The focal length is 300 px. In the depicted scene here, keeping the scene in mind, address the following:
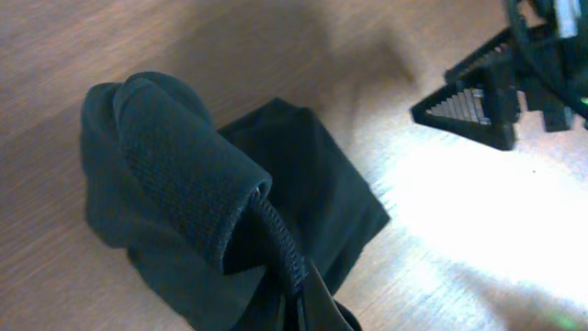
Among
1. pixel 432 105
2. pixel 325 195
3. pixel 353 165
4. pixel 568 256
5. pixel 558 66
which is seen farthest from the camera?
pixel 568 256

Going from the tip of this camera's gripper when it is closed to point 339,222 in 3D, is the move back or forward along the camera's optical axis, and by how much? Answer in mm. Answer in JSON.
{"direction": "forward", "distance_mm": 196}

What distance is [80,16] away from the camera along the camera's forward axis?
273 mm

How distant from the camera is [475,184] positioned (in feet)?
1.18

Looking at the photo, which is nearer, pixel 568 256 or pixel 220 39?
pixel 220 39

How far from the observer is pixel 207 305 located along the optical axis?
0.26 m

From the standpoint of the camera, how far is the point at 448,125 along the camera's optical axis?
0.24 meters

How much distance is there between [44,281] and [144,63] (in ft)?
0.70

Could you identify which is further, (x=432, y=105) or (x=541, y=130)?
(x=541, y=130)

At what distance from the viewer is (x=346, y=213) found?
0.30 meters

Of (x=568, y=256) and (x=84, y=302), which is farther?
(x=568, y=256)

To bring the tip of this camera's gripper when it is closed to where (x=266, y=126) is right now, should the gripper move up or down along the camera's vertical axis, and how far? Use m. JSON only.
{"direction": "up", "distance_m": 0.073}

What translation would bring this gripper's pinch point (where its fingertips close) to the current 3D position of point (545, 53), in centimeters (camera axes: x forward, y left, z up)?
(9.0, -15.7, 10.4)

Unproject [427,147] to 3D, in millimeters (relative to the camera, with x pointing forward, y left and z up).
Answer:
(347, -153, 22)

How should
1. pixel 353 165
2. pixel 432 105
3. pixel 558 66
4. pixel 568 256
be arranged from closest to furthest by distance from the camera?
pixel 558 66 < pixel 432 105 < pixel 353 165 < pixel 568 256

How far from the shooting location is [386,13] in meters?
0.34

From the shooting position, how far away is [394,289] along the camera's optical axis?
1.075 feet

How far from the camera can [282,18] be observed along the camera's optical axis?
1.037ft

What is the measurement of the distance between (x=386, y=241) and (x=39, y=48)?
1.261 ft

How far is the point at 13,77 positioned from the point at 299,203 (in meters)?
0.28

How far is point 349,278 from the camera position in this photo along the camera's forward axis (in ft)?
1.04

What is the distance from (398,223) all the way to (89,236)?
30.7cm

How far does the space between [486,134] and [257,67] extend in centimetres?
21.6

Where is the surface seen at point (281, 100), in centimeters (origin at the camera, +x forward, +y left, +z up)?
(31.0, 1.5, 6.8)

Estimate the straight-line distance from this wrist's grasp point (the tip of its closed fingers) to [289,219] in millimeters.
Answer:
180

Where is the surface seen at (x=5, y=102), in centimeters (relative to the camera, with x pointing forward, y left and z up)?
(25.7, 25.3, 5.5)

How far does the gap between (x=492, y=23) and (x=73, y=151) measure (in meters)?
0.50
